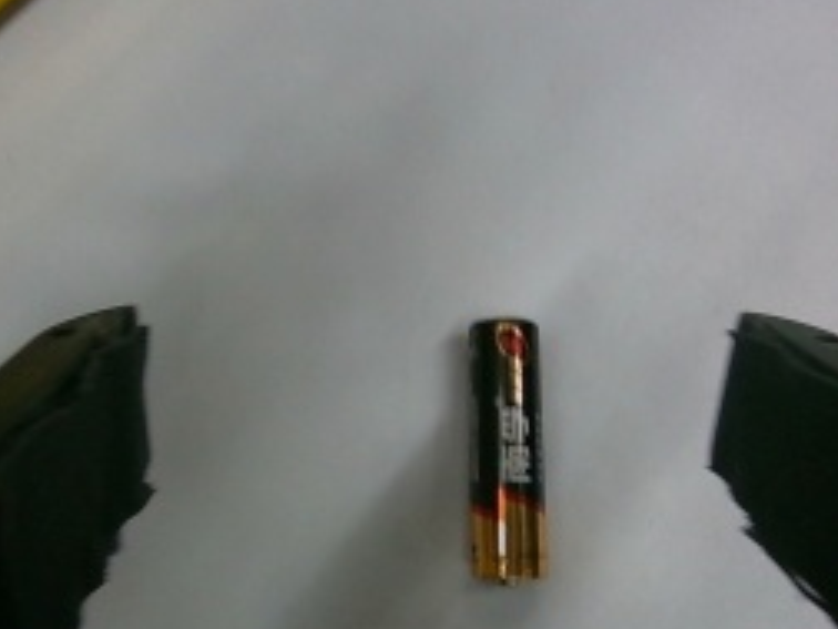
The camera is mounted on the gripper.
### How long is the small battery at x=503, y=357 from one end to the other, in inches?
I make the small battery at x=503, y=357 about 1.9 inches.

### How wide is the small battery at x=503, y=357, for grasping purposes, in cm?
Roughly 1.2 centimeters.

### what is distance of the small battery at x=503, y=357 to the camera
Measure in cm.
13.8 centimeters.

